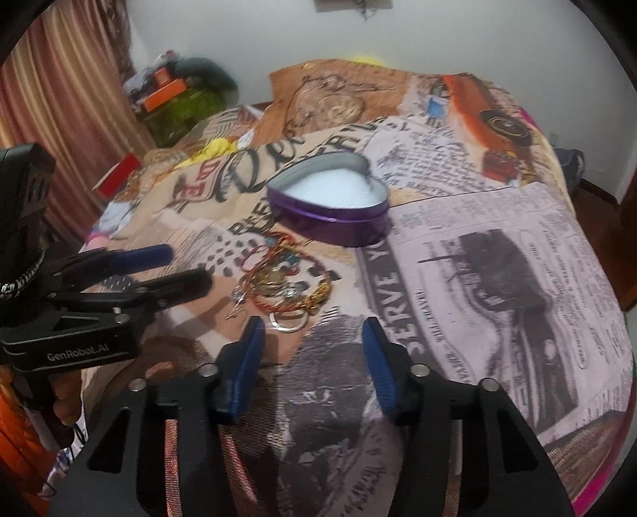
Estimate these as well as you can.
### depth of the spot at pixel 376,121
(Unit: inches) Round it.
13 in

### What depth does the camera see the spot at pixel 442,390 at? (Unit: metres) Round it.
0.06 m

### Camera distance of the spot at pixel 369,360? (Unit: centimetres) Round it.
10 cm

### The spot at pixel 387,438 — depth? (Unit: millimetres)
77 mm

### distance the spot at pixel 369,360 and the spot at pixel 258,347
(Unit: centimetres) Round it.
5 cm

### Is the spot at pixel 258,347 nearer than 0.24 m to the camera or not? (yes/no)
yes

